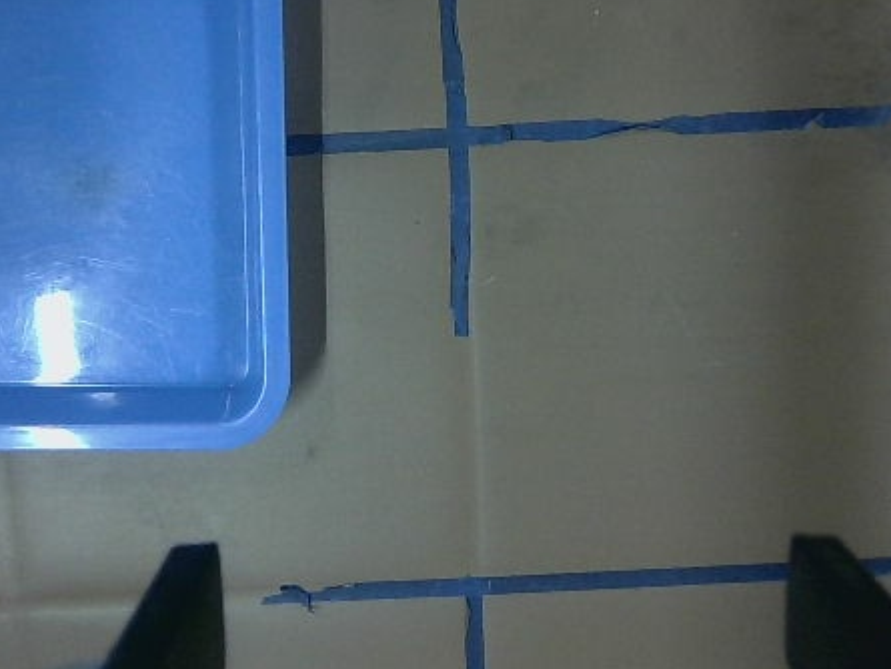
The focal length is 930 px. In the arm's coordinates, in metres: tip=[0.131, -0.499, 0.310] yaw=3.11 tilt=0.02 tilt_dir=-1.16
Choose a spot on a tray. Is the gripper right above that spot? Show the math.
Tray: at (37, 245)
Spot straight below the gripper: (460, 289)
Offset right in the image ≈ -0.214 m
Offset up in the image ≈ 0.026 m
Image right, in the arm's axes = (cos(yaw), sin(yaw)) = (cos(3.11), sin(3.11)) = (-1.000, 0.032)
Image up, in the arm's axes = (-sin(yaw), cos(yaw)) = (-0.032, -1.000)
Move = offset right * image right + offset up * image up = -0.214 * (-1.000, 0.032) + 0.026 * (-0.032, -1.000) = (0.213, -0.033) m
Goal = tip + move = (0.131, -0.499) + (0.213, -0.033) = (0.344, -0.532) m
Length of the move = sqrt(0.213^2 + (-0.033)^2) = 0.216 m
Lined up (within 0.02 m)? 0.216 >= 0.02, so no
